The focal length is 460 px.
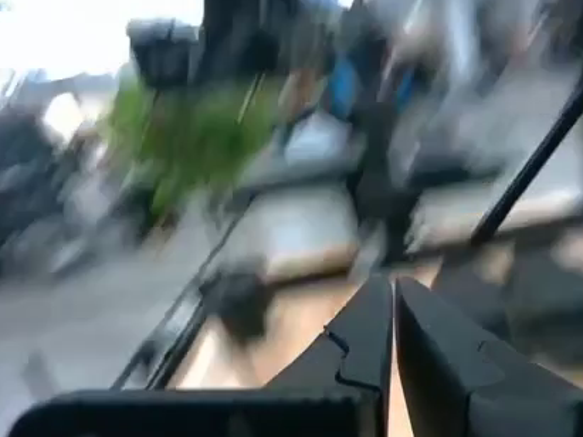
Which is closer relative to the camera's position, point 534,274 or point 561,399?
point 561,399

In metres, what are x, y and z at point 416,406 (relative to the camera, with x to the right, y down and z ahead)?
(0.023, 0.034, 0.081)

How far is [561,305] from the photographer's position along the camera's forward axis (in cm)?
48.4

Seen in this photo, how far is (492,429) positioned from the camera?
1.92 inches

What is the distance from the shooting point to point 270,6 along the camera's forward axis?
38.9cm

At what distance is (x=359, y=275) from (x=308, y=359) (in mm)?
726

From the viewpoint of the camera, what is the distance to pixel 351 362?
0.064m

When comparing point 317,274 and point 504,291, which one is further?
point 317,274

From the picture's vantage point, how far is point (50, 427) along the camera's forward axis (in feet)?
0.125

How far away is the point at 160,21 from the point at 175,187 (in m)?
0.239

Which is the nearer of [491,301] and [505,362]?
[505,362]

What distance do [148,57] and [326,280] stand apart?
482 millimetres

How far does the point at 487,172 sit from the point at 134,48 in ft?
2.451

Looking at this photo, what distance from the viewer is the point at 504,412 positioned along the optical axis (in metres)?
0.046

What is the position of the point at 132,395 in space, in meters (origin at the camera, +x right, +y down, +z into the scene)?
(-0.012, 0.014, 0.037)

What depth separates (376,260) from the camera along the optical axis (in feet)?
2.618

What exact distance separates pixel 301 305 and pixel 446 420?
707 mm

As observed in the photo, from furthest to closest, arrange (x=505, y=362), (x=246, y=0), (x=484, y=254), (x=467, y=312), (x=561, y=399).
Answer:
(x=484, y=254) > (x=467, y=312) > (x=246, y=0) > (x=505, y=362) > (x=561, y=399)

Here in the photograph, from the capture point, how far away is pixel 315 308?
2.418 ft

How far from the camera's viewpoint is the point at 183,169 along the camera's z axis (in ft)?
1.964

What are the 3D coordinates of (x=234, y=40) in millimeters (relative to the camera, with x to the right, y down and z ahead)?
(-47, -153, 402)

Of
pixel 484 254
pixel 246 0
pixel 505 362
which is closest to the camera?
pixel 505 362

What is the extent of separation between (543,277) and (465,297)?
0.327ft
